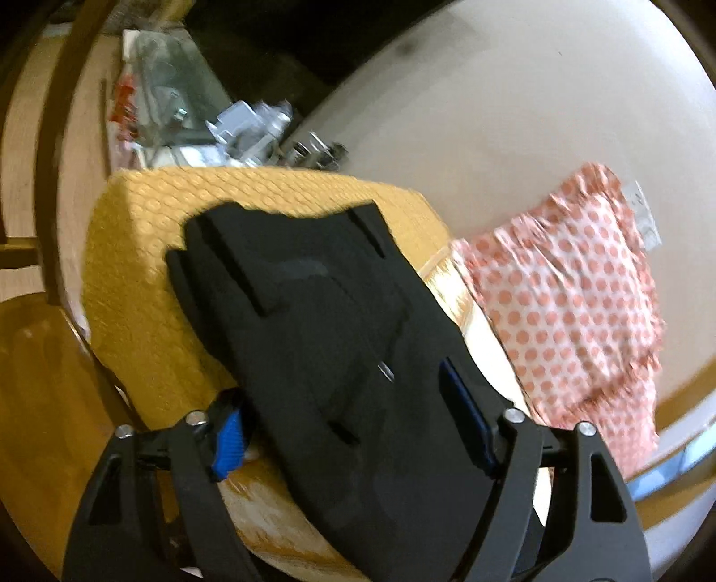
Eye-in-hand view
(1) How far is it from the spot at [453, 217] over to the spot at [504, 305]?
A: 86.6 cm
B: 25.2 cm
C: 46.8 cm
Solution: B
(2) How far is it from the spot at [248, 135] over to the spot at [172, 295]?
A: 52.7 cm
B: 110.8 cm
Solution: A
(3) How far is it from the spot at [382, 451] over to the spot at [485, 255]?
A: 113.7 cm
B: 49.1 cm
C: 74.7 cm
D: 173.1 cm
Solution: B
(4) Report the depth value at the spot at [485, 255].
A: 51.5 cm
B: 15.3 cm
C: 28.1 cm
Solution: A
